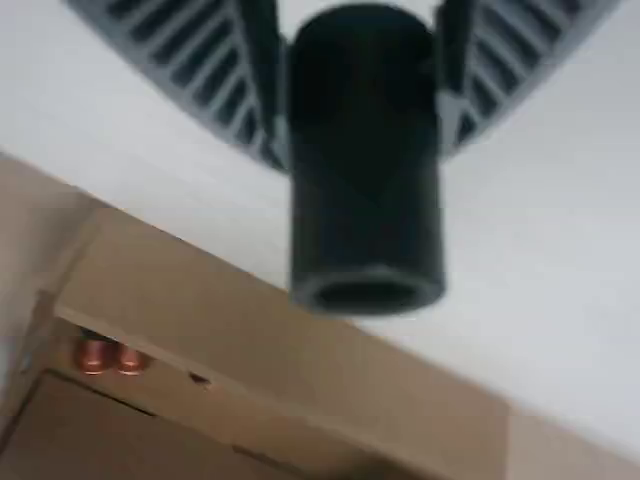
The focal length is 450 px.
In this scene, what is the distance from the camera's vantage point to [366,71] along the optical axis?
0.260 feet

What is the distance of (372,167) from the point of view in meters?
0.08

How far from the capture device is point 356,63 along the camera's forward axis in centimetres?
8.0

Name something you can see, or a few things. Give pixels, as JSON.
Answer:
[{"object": "black cylindrical sleeve", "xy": [365, 191]}]

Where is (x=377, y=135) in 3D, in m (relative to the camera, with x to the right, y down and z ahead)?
(0.011, -0.016, 0.077)

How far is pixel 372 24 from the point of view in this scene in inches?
3.23

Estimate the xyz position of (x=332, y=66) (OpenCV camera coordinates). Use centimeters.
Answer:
(0.3, -2.9, 8.0)

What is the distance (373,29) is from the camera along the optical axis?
0.08 meters

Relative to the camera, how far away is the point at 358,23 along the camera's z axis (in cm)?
8.2

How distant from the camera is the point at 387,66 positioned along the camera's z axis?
0.08 metres

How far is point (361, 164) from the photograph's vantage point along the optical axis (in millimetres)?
76
